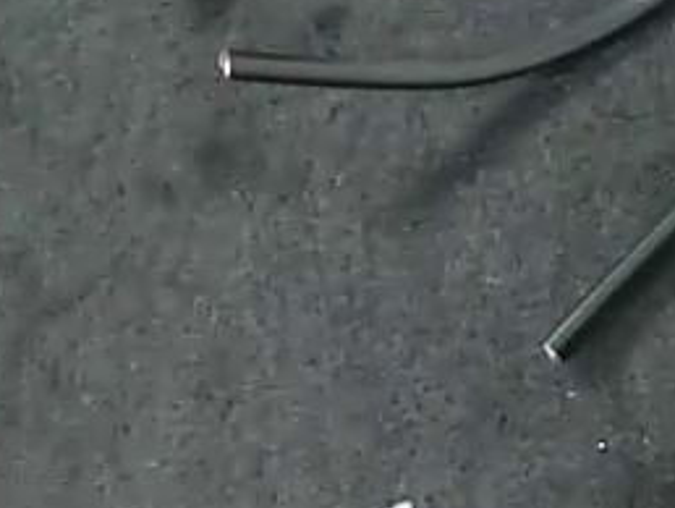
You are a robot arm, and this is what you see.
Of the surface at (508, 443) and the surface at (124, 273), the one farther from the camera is the surface at (124, 273).
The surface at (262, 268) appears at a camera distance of 0.237 m.
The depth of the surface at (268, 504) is 0.219 m.
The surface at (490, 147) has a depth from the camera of 0.223 m.
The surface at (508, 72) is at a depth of 0.226 m.
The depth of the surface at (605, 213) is 0.207 m.
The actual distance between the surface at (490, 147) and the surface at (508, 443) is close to 0.057 m.
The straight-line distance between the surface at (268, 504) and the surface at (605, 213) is 0.082 m.
